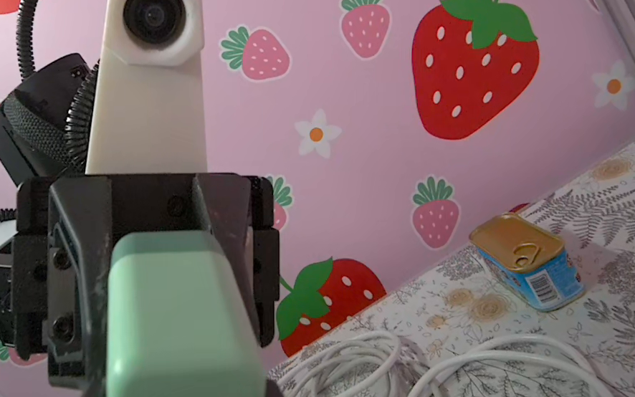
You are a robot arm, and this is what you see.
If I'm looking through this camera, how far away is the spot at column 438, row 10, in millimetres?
691 millimetres.
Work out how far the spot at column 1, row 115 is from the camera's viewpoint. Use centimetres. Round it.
That's 23 centimetres.
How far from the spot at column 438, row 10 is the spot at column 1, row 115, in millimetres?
Roughly 599 millimetres.
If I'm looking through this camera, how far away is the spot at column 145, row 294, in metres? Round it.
Maybe 0.08 metres.
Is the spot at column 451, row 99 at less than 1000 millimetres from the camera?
Yes
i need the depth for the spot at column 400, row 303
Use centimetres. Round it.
I'd say 67 centimetres.
